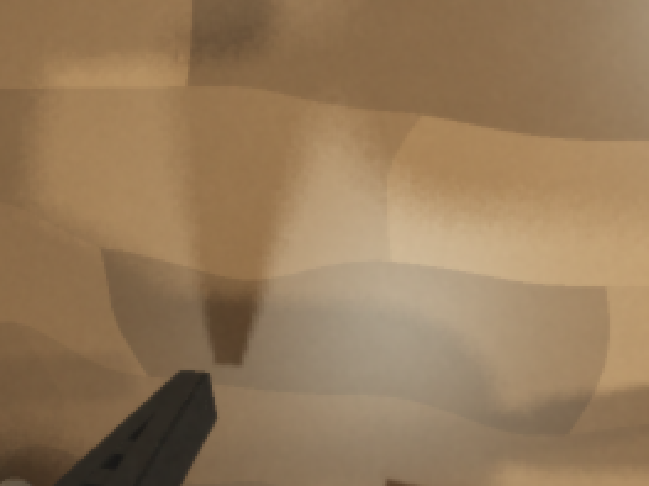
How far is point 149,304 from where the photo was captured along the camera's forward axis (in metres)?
0.115

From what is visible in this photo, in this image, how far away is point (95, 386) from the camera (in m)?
0.125

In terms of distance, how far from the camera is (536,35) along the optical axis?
87mm

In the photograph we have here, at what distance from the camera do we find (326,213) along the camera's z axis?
10.3 centimetres

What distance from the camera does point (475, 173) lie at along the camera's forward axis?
9.6cm
